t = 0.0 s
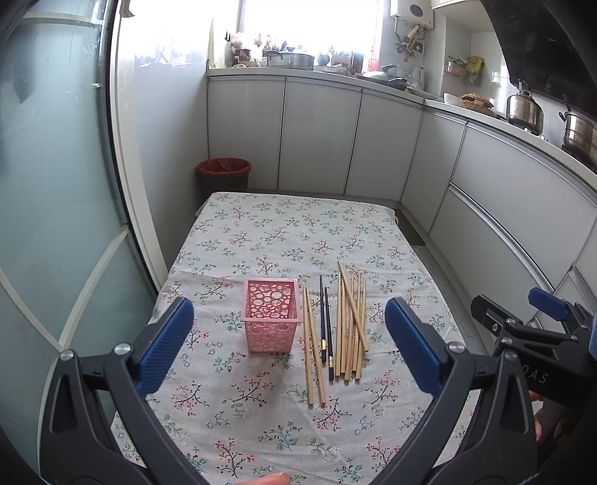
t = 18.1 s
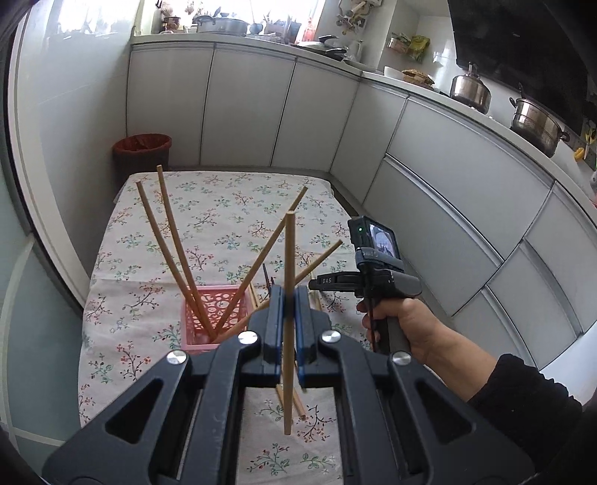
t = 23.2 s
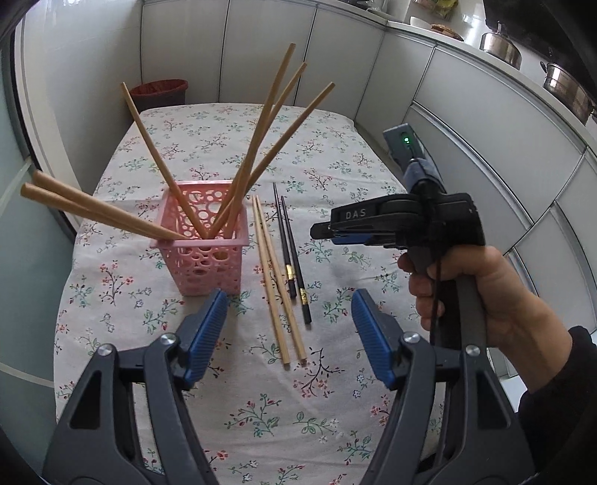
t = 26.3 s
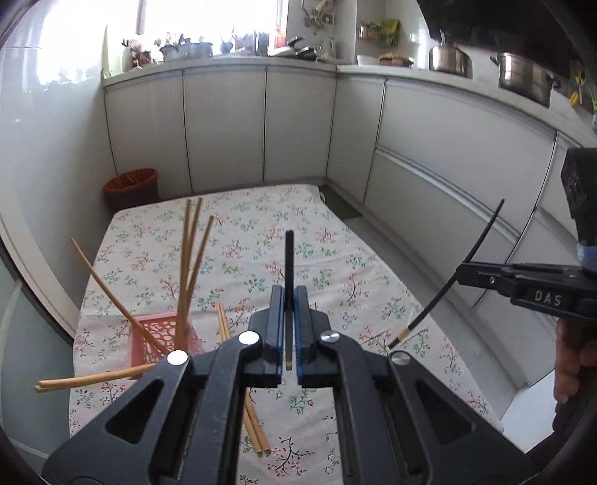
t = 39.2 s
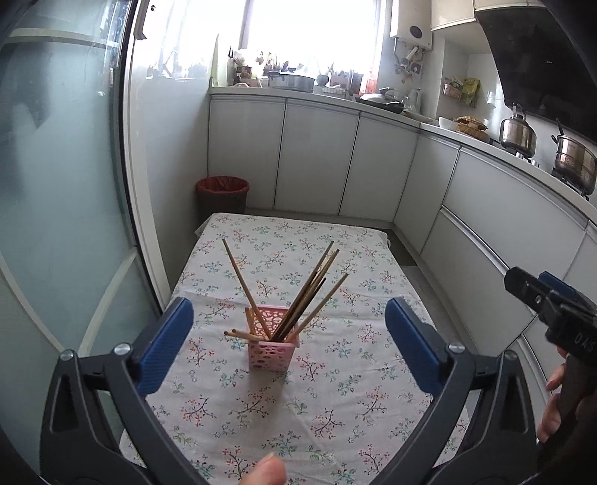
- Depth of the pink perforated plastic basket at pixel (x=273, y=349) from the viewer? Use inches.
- 12.1 in
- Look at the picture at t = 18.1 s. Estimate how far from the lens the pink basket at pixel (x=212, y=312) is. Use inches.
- 10.5 in
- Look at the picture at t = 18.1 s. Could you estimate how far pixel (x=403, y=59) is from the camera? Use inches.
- 45.0 in
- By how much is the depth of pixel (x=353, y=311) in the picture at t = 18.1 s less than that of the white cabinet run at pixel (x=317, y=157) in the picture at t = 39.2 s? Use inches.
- 32.1 in
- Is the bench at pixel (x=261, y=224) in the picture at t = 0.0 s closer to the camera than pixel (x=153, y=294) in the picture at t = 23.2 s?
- No
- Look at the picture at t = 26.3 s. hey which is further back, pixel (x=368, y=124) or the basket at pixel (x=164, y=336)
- Pixel (x=368, y=124)
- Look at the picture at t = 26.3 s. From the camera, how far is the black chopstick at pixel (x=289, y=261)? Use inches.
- 4.6 in
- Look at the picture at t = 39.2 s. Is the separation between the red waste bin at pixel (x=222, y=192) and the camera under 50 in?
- Yes
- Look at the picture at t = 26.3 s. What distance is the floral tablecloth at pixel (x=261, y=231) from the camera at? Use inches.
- 20.0 in
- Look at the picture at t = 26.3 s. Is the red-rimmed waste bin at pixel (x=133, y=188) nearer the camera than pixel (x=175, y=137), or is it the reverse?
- The red-rimmed waste bin at pixel (x=133, y=188)
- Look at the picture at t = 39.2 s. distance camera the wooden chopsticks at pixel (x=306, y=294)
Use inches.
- 12.9 in
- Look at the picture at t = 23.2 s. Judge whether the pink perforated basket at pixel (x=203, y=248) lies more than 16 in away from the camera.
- No
